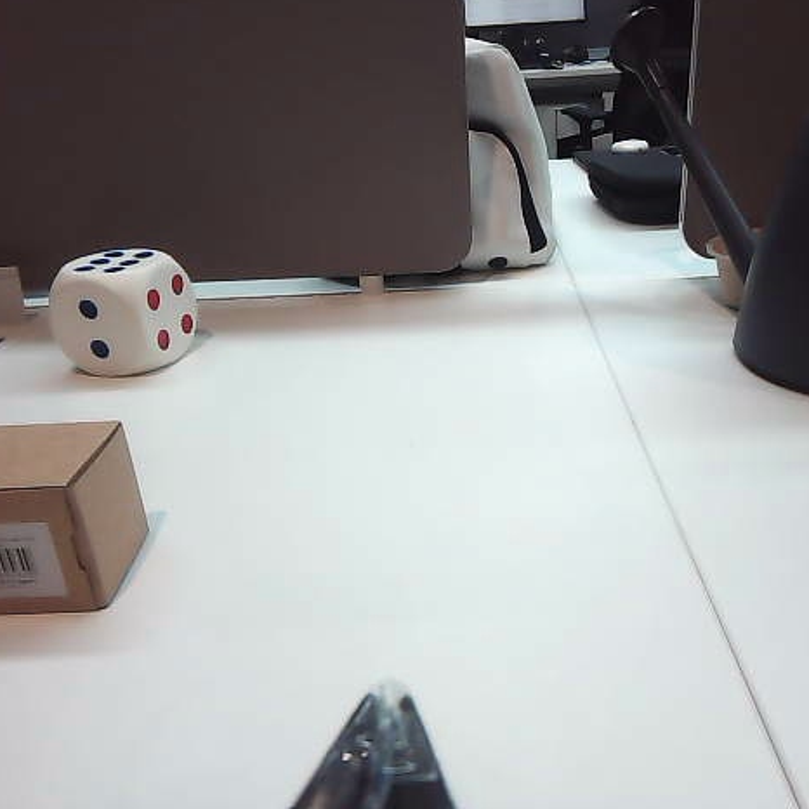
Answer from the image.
**Question:** After a 0.29 meters push forward along its pointing axis, is the end effector still shy of the box @ (21, 518)?
**Answer:** no

**Question:** Right or left: which way to slide the gripper toward the box @ (21, 518)?
**Answer:** left

